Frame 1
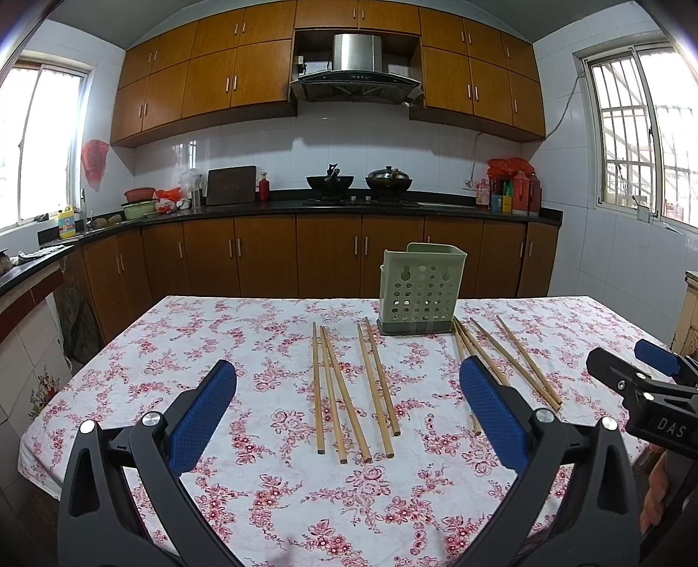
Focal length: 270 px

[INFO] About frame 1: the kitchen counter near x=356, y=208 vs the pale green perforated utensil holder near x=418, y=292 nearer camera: The pale green perforated utensil holder.
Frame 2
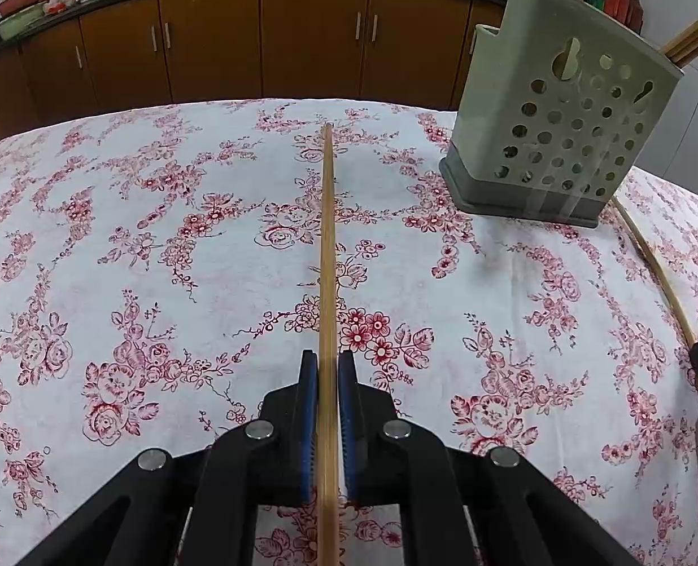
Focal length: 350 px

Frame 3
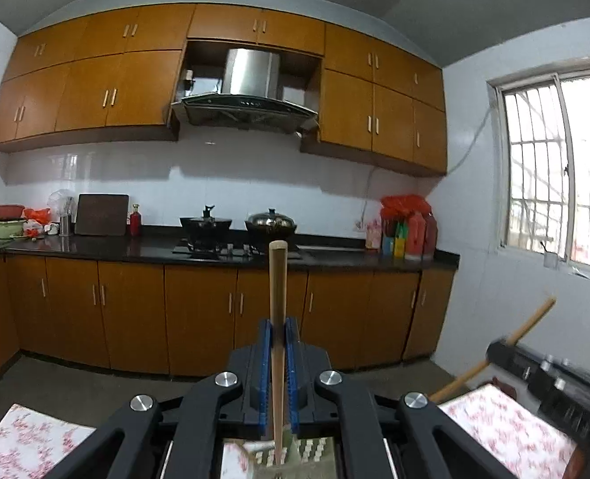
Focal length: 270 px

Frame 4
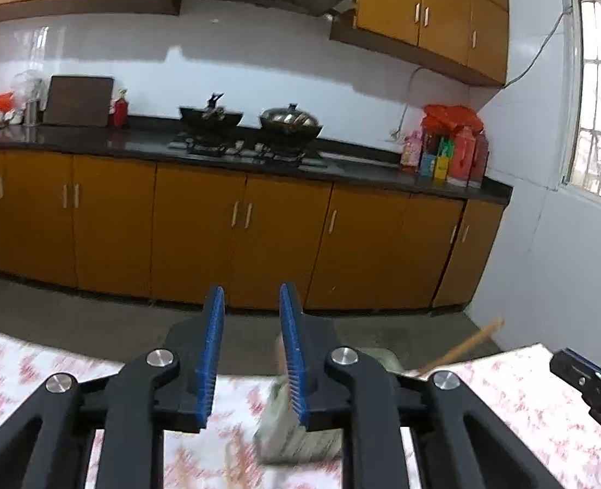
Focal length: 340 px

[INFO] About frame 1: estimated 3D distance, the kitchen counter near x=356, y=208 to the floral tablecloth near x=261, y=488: 1.46m.
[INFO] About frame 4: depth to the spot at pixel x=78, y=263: 1.33m.
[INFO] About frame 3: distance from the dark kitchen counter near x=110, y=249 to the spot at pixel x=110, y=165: 0.74m.
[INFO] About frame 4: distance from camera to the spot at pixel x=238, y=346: 1.44m.
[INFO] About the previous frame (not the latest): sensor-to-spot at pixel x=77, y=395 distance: 0.95m.
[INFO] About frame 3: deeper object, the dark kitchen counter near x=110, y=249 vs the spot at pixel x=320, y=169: The spot at pixel x=320, y=169.
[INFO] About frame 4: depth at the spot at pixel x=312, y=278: 1.65m.
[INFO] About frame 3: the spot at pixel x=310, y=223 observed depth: 2.04m.
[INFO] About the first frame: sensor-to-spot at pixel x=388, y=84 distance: 1.37m.
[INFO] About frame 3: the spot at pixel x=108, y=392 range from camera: 1.08m.
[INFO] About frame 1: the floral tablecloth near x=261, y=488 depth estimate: 0.18m.
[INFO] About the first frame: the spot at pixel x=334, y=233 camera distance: 1.54m.
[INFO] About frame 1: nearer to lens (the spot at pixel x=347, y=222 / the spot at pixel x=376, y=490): The spot at pixel x=376, y=490.
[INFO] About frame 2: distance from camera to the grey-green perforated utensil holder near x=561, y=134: 0.16m.
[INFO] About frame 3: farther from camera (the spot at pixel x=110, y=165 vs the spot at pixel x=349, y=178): The spot at pixel x=349, y=178.
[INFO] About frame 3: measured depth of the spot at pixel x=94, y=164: 1.55m.
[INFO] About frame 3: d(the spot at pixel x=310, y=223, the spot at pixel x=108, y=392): 1.77m.
